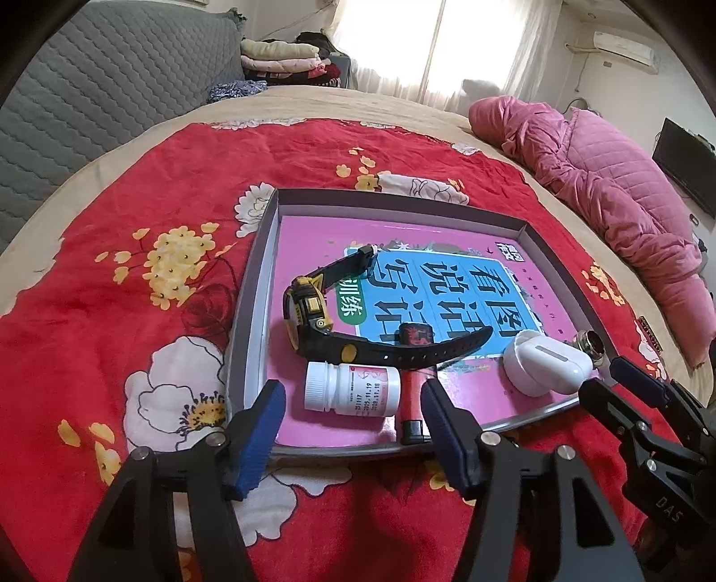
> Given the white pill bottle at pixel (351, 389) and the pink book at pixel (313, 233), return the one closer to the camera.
the white pill bottle
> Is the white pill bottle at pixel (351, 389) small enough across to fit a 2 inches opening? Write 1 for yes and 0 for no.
1
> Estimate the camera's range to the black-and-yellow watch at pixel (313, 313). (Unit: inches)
5.2 inches
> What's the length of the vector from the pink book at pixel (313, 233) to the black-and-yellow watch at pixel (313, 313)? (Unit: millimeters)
129 millimeters
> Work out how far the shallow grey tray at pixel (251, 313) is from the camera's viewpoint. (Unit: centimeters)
15.5 centimeters
